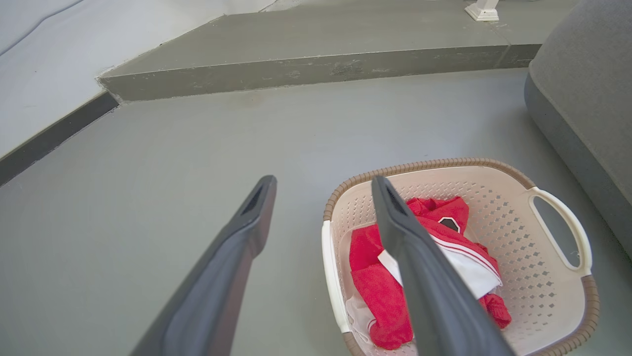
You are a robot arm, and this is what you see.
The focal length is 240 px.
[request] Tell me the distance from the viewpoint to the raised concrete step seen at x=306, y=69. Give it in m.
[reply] Around 0.589 m.
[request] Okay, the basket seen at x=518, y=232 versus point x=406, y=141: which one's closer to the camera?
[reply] The nearer one is the basket seen at x=518, y=232.
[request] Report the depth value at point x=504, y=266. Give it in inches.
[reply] Depth: 13.6 in.
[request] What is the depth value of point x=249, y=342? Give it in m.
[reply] It's about 0.338 m away.
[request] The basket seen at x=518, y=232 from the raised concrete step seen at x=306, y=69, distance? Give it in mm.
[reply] 522 mm or so.
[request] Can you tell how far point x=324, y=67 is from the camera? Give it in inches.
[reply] Somewhere near 23.2 in.
